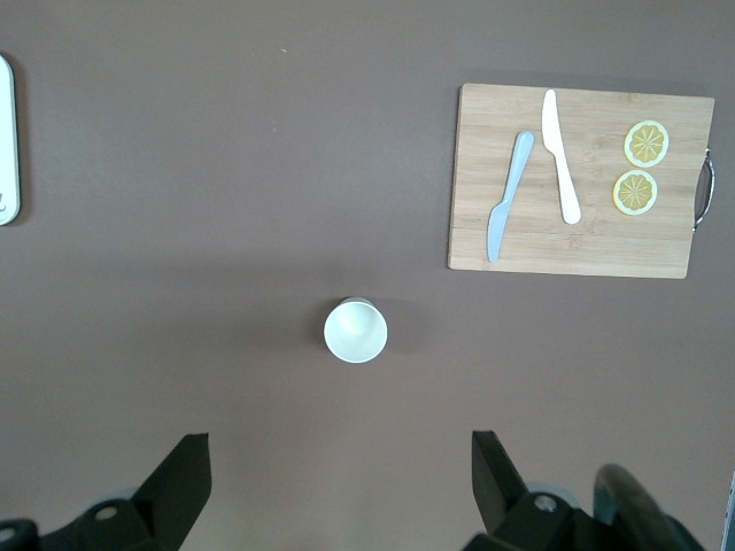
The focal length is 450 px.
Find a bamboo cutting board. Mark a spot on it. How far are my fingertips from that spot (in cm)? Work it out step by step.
Where the fingertips would meet: at (340, 439), depth ≈ 16.4 cm
Bamboo cutting board: at (611, 243), depth ≈ 60.1 cm
Forward = object depth − fingertip depth = 60.1 − 16.4 = 43.7 cm
Right of the fingertips ≈ 33.9 cm
Down from the fingertips ≈ -10.5 cm
Straight-line distance = √(forward² + right² + down²) = √(43.7² + 33.9² + (-10.5)²) = 56.3 cm
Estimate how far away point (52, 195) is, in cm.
58.2
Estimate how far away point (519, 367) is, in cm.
63.7
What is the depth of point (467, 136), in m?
0.573
